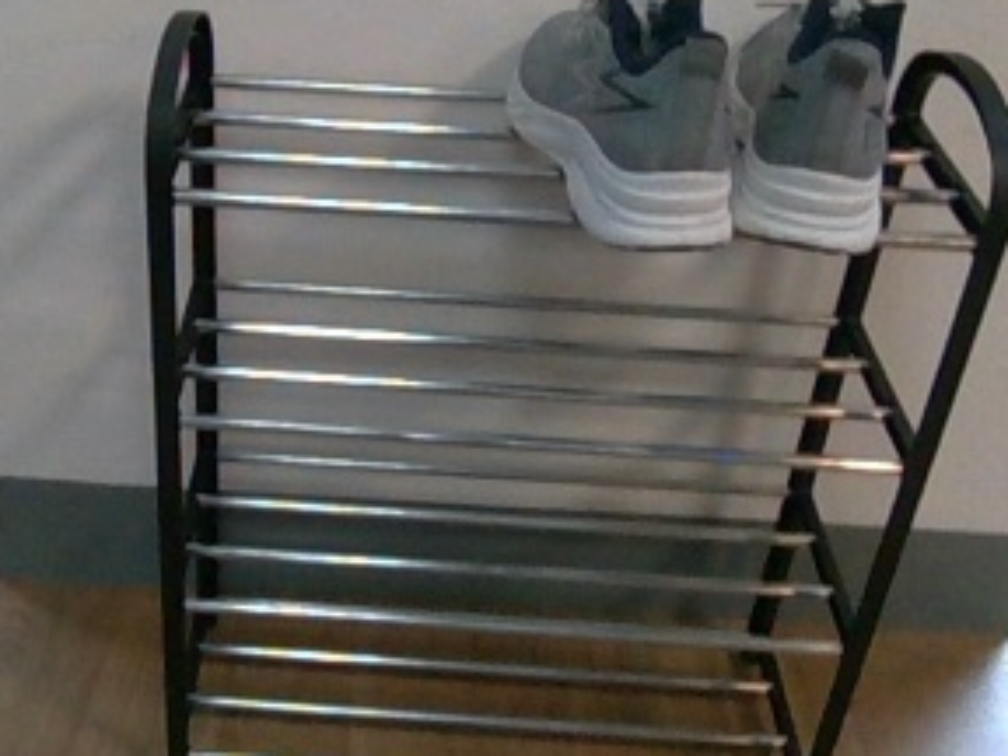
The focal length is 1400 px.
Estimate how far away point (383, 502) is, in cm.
114.1
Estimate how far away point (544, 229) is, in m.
0.985
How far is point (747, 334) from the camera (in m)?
1.034
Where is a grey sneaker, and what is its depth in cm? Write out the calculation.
Pixel: (628, 92)
Edges: (512, 115), (740, 115)
Apparent size = 740 - 512 = 228 px
Actual size ≈ 12.5 cm
Depth = focal length * actual size / apparent size = 1400 * 12.5 / 228 = 76.8 cm
